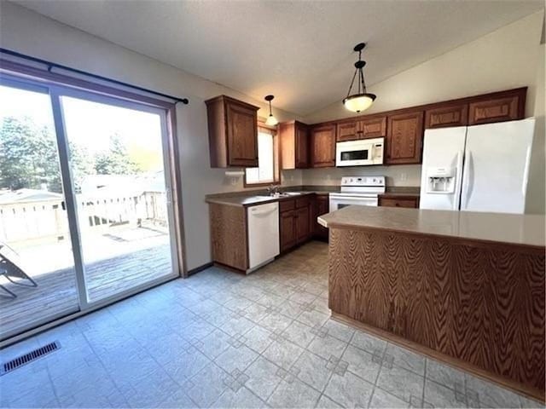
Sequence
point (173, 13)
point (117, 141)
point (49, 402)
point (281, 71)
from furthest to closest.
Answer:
1. point (281, 71)
2. point (117, 141)
3. point (173, 13)
4. point (49, 402)

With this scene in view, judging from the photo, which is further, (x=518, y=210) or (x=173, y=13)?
(x=518, y=210)

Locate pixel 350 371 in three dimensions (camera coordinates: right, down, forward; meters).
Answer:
(0.50, 1.09, 1.48)

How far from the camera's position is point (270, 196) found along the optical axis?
3803 millimetres

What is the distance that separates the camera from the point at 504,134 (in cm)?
254

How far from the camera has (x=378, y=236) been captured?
171cm

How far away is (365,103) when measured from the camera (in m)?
2.50

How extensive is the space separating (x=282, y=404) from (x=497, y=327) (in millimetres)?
1345

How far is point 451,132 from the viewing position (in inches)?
111

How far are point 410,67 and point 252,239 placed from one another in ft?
12.3

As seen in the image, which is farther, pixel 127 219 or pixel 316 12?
pixel 127 219

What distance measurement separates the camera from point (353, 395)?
4.32 feet

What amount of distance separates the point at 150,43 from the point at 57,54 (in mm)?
754

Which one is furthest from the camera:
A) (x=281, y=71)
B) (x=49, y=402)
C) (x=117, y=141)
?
(x=281, y=71)

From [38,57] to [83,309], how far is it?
85.7 inches

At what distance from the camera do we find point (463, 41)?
321cm

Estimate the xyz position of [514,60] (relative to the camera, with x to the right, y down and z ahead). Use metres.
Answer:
(3.22, -1.92, 3.05)

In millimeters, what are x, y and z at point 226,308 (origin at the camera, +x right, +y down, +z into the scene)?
(-453, 1019, 2225)

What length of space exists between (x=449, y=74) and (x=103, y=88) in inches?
178

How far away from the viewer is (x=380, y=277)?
1741 millimetres

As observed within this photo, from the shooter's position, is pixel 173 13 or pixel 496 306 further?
pixel 173 13

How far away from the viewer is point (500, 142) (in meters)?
2.56

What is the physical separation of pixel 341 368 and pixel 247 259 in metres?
1.65
